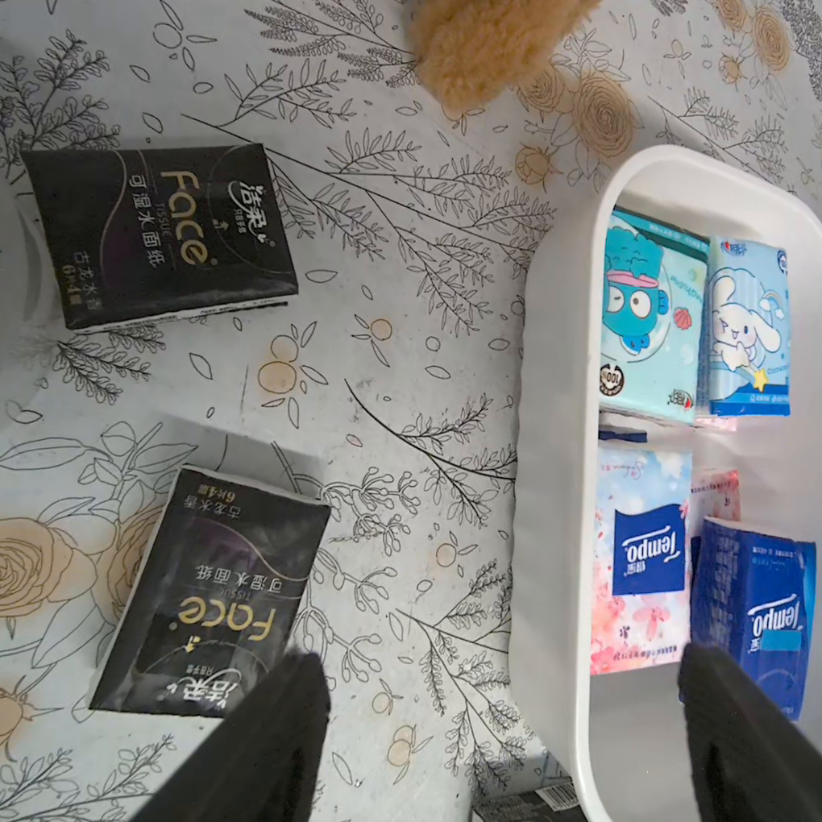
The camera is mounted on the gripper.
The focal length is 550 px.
Pushing the tissue packet at column 744, row 375 from its right side in the image, would it travel toward the edge or the middle of the photo?
[A] the middle [B] the edge
[A]

Turn this photo 90° to the right: does the tissue packet at column 744, row 375 end up below or above the black packet at column 212, row 608?
[A] above [B] below
[B]

If pixel rows were numbered from the bottom of the photo upward, which of the black packet at column 212, row 608 or the tissue packet at column 744, row 375 would sit on a lower-numbered row?
[A] the black packet [B] the tissue packet
[A]

